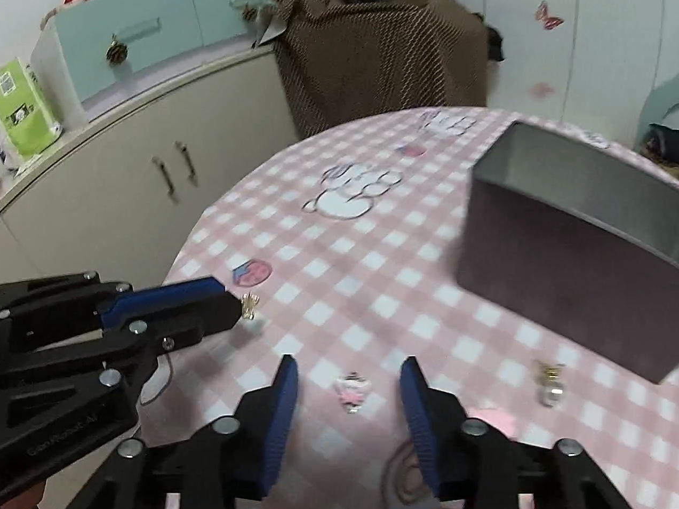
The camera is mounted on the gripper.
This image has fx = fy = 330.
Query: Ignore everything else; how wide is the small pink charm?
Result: roughly 1.6 centimetres
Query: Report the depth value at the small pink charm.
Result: It's about 14.0 centimetres away.
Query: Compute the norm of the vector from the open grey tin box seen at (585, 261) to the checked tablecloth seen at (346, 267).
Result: They're about 12.9 centimetres apart.
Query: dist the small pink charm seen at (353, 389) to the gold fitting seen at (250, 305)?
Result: Estimated: 6.1 centimetres.
